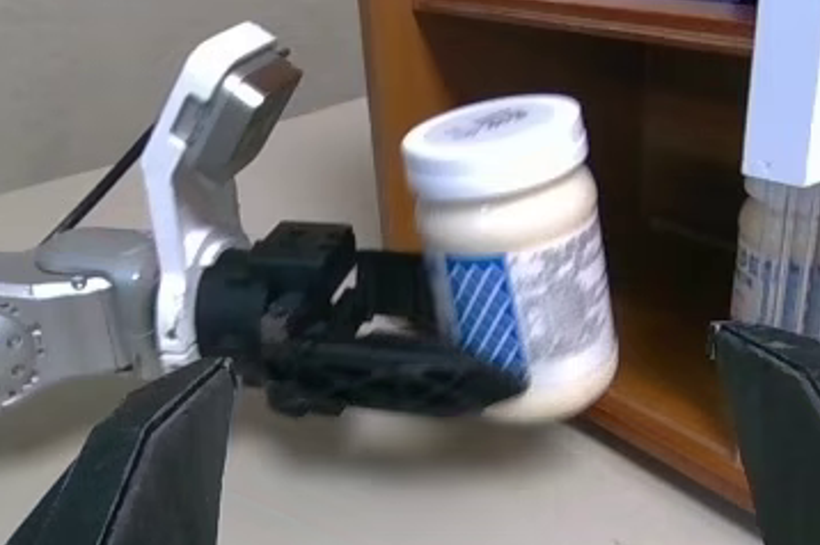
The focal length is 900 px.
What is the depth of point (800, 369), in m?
0.089
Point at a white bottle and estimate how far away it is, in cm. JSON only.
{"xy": [500, 179], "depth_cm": 25.4}
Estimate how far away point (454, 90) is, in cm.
40.6
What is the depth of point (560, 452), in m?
0.340
